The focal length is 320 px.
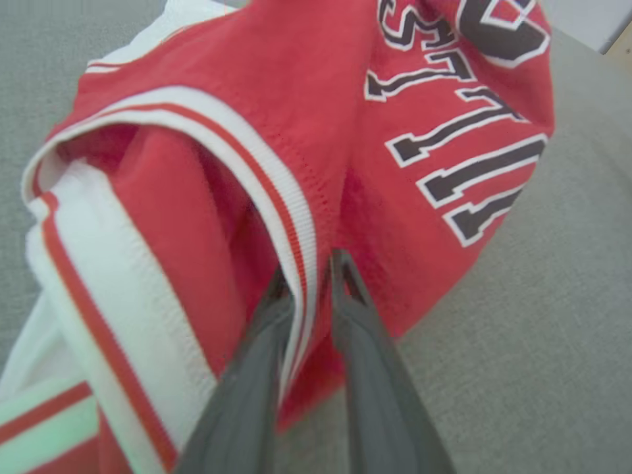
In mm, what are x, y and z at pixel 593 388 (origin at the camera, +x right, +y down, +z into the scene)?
(122, 66, 132)

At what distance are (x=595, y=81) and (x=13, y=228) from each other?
0.48 m

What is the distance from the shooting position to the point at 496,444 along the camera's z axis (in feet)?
0.37

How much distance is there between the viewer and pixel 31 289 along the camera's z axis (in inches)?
3.88

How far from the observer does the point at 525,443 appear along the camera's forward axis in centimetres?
11.7

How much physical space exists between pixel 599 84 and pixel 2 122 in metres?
0.48

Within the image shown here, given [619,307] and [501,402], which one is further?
[619,307]

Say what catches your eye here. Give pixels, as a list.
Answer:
- jersey (283, 98)

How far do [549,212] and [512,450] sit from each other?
0.431 feet

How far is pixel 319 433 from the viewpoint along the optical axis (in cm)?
10.1

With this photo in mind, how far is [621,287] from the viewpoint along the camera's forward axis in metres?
0.16

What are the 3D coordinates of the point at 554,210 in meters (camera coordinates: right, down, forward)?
(0.139, -0.015, 0.184)

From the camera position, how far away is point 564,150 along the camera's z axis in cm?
22.2

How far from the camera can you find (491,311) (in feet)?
0.46

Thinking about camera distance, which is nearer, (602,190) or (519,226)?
(519,226)

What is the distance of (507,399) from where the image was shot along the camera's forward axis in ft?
0.40

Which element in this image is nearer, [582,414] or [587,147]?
[582,414]

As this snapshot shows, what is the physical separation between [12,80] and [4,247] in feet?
0.33
